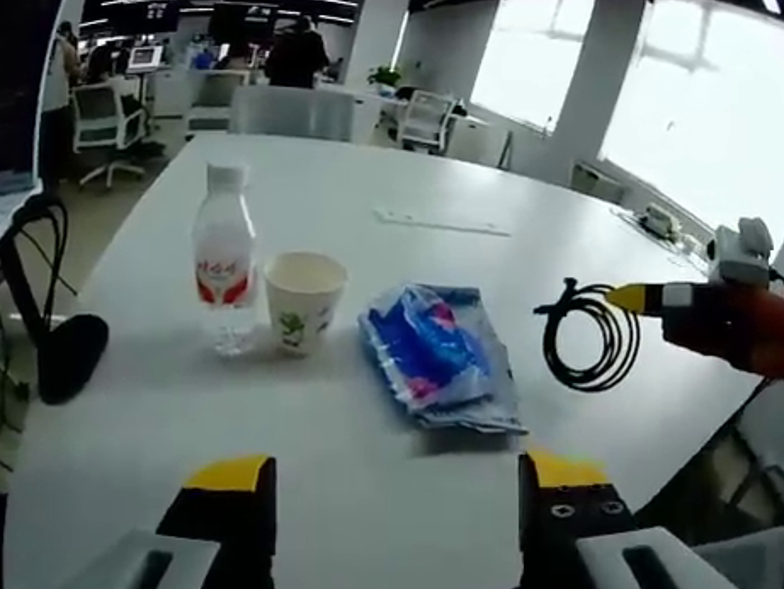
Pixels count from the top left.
### After a 180-degree roll of the camera about its lens axis, is the blue packet at (432, 353) pictured to the left or right of the paper cup?
left

### Someone faces the lens and wants the blue packet at (432, 353). Starting from the paper cup, which way should they reach, their left or right?
left

